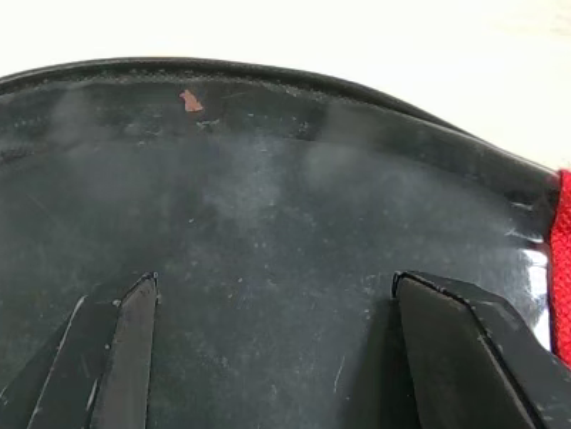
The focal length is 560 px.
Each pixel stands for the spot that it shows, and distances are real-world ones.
If I drew a straight line from pixel <369, 352> to pixel <60, 76>, how long would it be? A rough figure will do.
I get 4 inches.
I'd like the distance from the camera to pixel <96, 87>. A rough figure will do.
About 6 inches from the camera.
How much distance separates the camera from pixel <60, 76>? A rough figure will do.
6 inches or so.
